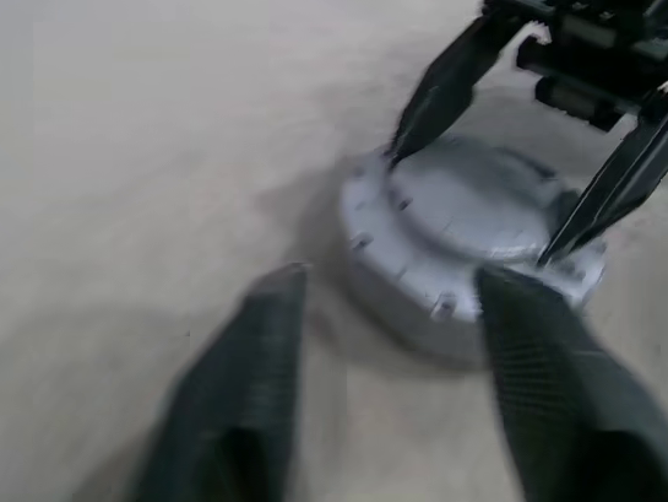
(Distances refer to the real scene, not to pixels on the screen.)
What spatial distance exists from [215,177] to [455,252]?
0.463ft

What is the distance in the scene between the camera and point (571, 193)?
0.18 meters

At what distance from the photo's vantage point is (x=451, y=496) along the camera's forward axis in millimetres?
150

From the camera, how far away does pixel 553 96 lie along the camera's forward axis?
20.0cm

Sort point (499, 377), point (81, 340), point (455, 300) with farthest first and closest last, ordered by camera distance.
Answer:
point (81, 340) > point (455, 300) > point (499, 377)

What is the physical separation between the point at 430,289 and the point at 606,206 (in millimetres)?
65

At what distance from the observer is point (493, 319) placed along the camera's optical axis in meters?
0.09

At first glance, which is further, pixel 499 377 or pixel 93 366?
pixel 93 366

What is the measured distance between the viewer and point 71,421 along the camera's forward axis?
0.540ft

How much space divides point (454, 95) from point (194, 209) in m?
0.13

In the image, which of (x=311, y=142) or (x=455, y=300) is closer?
(x=455, y=300)

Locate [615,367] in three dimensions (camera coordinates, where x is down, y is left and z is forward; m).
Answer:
(0.016, -0.040, 0.066)

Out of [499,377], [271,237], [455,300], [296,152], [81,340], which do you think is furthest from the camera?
[296,152]

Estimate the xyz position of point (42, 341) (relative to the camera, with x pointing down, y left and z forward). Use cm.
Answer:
(3.5, 11.1, 18.5)

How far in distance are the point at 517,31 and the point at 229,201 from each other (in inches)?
5.94

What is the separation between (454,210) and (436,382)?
2.49 inches

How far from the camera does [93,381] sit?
0.572 feet

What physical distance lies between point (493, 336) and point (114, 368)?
0.14m

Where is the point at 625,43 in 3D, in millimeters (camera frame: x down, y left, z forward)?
(-73, -103, 162)

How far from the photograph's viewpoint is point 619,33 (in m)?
0.16

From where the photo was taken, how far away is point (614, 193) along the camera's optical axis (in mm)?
156

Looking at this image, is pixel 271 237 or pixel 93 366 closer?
pixel 93 366

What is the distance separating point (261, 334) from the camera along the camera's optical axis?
7.7cm
